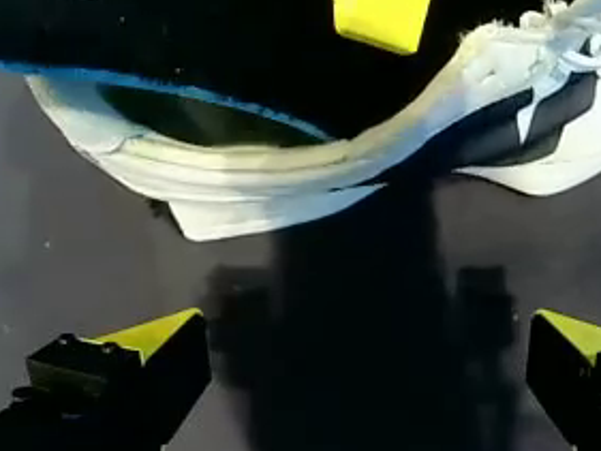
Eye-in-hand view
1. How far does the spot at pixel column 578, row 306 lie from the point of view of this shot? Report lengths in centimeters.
Its depth is about 17.9 centimeters.
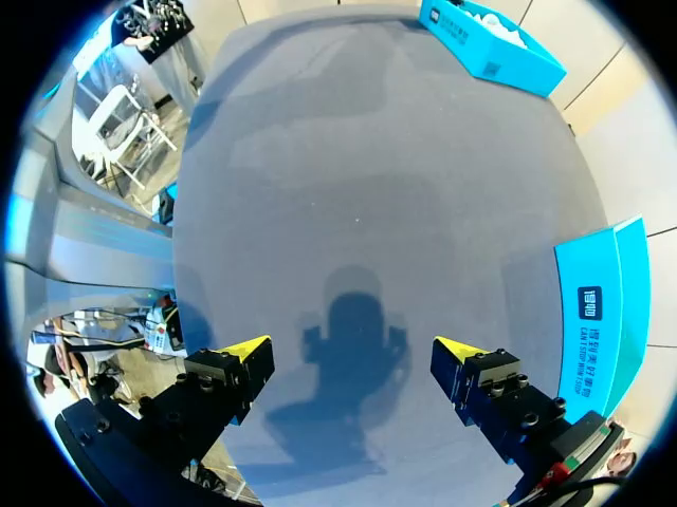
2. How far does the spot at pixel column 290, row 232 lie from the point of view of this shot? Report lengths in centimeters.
Its depth is about 28.2 centimeters.
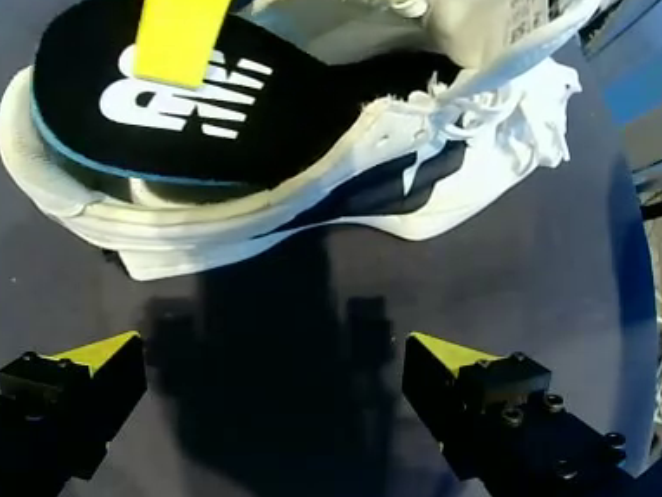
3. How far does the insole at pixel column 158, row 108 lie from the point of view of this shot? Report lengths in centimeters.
Its depth is about 8.3 centimeters.
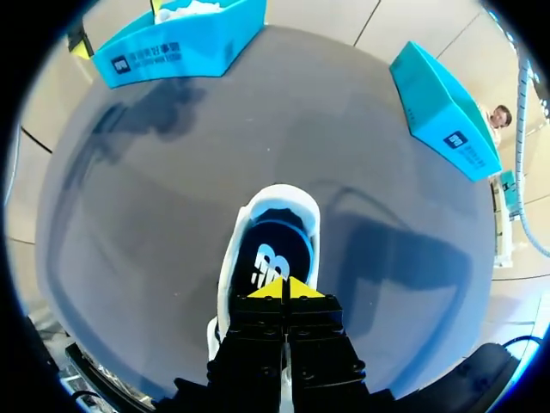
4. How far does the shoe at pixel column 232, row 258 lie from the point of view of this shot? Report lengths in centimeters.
Its depth is about 12.6 centimeters.
